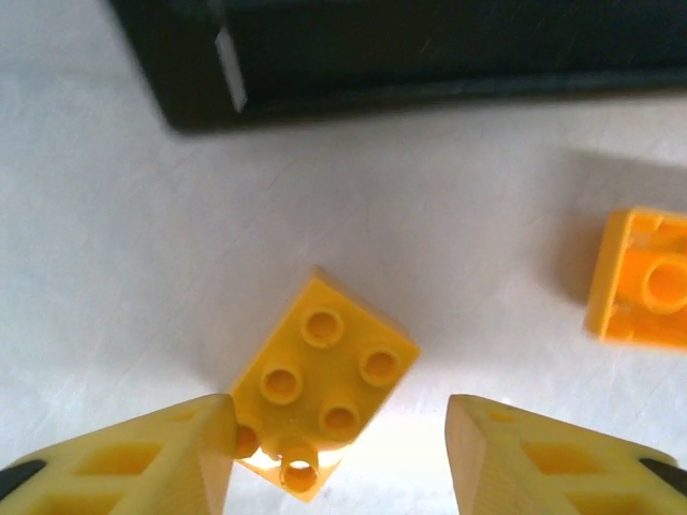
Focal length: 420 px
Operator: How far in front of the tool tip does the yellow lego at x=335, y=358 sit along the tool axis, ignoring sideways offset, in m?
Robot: 0.010 m
